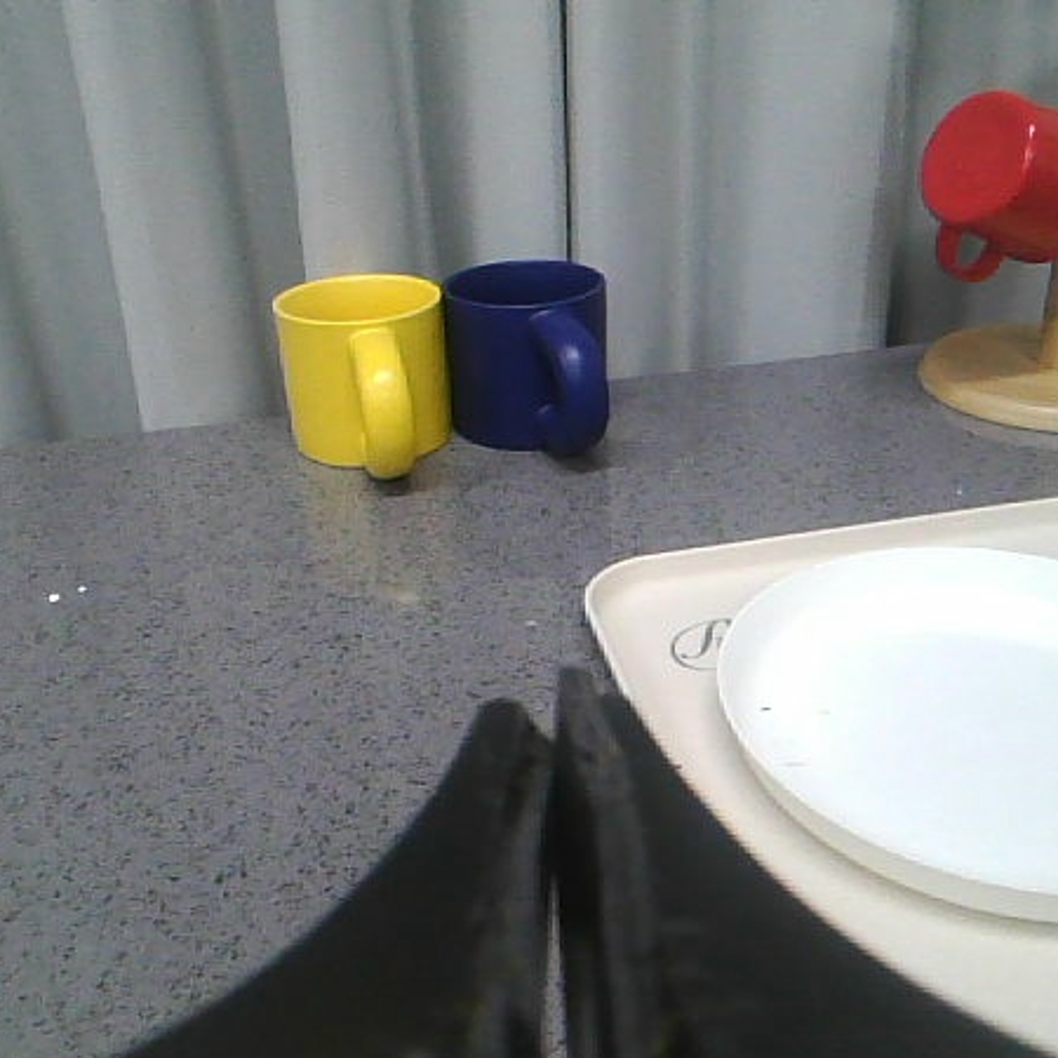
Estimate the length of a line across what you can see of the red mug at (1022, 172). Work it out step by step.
Actual size ≈ 8.8 cm
Endpoints: (1005, 90), (1042, 262)
Size in pixels = √((1042 − 1005)² + (262 − 90)²) = 176 px
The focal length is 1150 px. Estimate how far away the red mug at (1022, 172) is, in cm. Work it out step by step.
Distance from the camera = focal length × actual size ÷ size in pixels = 1150 × 8.8 ÷ 176 = 57.5 cm
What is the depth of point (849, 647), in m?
0.440
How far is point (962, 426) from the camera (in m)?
0.620
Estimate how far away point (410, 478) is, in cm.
59.8
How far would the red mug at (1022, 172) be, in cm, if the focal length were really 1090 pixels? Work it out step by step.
Distance from the camera = focal length × actual size ÷ size in pixels = 1090 × 8.8 ÷ 176 = 54.5 cm
